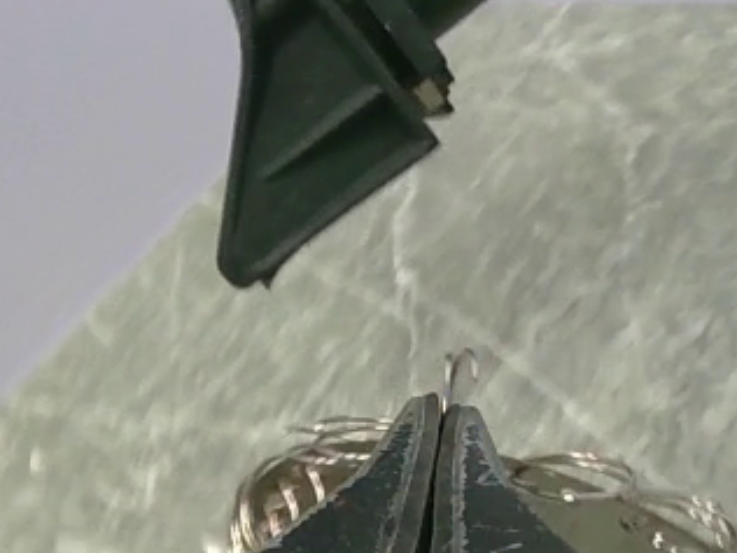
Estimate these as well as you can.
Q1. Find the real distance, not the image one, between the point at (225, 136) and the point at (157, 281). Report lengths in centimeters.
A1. 16.7 centimeters.

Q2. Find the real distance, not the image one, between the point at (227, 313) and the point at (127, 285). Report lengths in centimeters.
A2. 12.8 centimeters.

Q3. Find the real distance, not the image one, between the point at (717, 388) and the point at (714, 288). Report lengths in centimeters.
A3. 7.9 centimeters.

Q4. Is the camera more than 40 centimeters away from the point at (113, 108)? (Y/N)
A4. Y.

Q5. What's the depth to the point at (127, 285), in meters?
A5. 0.806 meters.

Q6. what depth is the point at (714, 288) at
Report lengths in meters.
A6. 0.545 meters.

